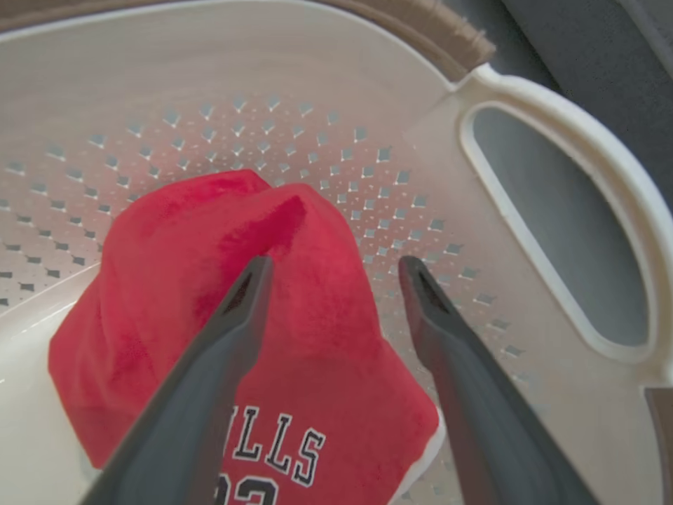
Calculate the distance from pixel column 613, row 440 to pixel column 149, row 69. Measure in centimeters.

18.2 centimetres

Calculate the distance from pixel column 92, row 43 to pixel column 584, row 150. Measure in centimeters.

12.7 centimetres

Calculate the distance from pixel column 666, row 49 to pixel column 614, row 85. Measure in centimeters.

3.8 centimetres

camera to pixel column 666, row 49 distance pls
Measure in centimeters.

19.3 centimetres

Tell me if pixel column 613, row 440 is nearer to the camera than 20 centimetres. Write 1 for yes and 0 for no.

1

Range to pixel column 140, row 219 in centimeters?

13.4 centimetres

